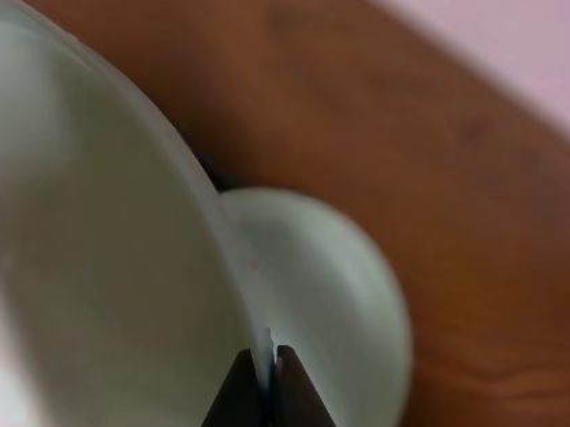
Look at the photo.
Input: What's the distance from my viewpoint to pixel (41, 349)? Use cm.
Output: It's about 11.5 centimetres away.
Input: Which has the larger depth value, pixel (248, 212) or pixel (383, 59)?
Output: Pixel (383, 59), I'd say.
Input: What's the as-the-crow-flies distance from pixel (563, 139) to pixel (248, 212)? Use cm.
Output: The distance is about 48.0 centimetres.
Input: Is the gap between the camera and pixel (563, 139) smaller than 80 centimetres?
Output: Yes.
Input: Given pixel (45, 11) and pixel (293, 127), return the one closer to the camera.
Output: I'd say pixel (45, 11).
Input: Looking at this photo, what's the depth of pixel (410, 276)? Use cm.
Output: Depth: 38.1 centimetres.
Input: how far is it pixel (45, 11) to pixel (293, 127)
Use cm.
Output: My estimate is 19.0 centimetres.
